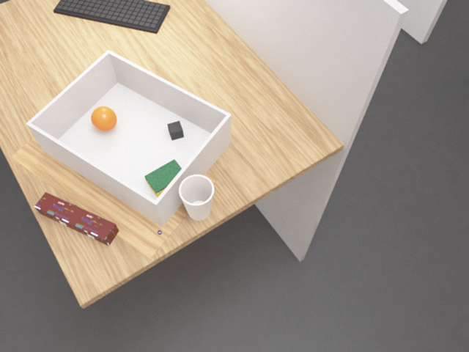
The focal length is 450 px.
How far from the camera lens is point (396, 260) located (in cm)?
200.0

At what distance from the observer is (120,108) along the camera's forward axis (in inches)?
49.59

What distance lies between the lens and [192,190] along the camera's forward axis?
3.508 feet

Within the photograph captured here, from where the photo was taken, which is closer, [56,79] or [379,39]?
[379,39]

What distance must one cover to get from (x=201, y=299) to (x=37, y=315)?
689 mm

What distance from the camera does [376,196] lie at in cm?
216.4

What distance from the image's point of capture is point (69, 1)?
4.811ft

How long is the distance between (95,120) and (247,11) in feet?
1.77

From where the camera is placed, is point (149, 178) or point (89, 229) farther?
point (149, 178)

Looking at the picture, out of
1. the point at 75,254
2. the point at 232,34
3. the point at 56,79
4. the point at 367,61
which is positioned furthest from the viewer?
the point at 232,34

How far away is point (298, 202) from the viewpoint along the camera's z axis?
1.68 m

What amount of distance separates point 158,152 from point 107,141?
5.68 inches

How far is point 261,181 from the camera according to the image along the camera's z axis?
1150 millimetres

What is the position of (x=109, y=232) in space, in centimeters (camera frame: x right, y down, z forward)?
(-28.8, 13.1, 102.6)

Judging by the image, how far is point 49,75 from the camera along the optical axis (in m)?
1.32

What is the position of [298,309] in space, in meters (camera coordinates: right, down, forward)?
(0.271, 0.566, 1.885)

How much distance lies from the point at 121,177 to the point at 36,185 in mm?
216
